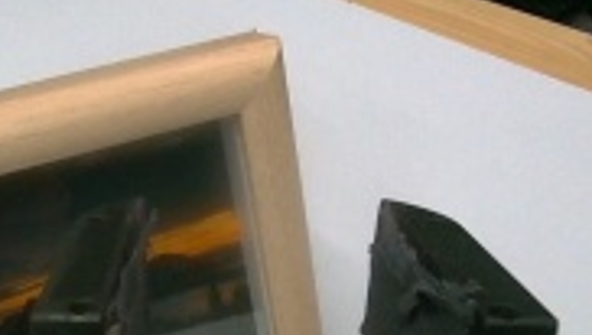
Seen from the camera, of pixel <180, 323> and pixel <382, 99> the further one is pixel <382, 99>.
Given pixel <50, 219> and pixel <457, 43>, the farther one from the lens is pixel <457, 43>.
The camera's distance to pixel <76, 281> comes out to 3 in.
The distance of pixel <50, 219> from pixel <382, 99> is about 10 in.
Given pixel <557, 271> and pixel <209, 203>, the farther one from the lens is pixel <557, 271>.
A string stretched from pixel <457, 43> to pixel <209, 203> would measure 11 in.
The real-world distance between pixel <557, 271> and pixel <180, 323> is approximately 6 in.
